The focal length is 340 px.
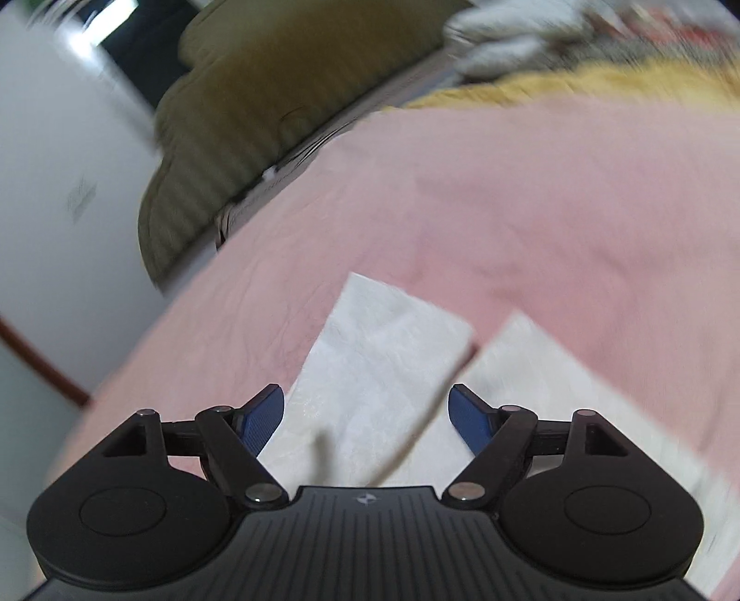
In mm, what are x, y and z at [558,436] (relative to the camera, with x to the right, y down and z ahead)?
(50, 33, 77)

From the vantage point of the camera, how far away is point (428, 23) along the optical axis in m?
1.188

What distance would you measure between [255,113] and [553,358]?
1.396m

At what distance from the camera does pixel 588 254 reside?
18.2 cm

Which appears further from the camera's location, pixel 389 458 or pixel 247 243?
pixel 247 243

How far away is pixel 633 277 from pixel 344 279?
24.0 centimetres

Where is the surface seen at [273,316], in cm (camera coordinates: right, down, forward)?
(-10.0, 0.7, 35.9)

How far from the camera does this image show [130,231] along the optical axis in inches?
46.48

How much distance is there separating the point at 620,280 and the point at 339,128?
1.224 meters

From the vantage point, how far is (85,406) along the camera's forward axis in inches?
49.27

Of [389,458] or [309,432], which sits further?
[309,432]

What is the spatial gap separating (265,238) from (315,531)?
1.754 feet

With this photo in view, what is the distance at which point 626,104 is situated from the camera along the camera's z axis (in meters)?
0.243

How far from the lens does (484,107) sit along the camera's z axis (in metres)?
0.406

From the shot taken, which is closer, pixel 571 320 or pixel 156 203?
pixel 571 320

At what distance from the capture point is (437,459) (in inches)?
6.57

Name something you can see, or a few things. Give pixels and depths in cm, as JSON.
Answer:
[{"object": "pink cover", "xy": [531, 208], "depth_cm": 23.5}]

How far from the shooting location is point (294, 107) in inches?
47.60
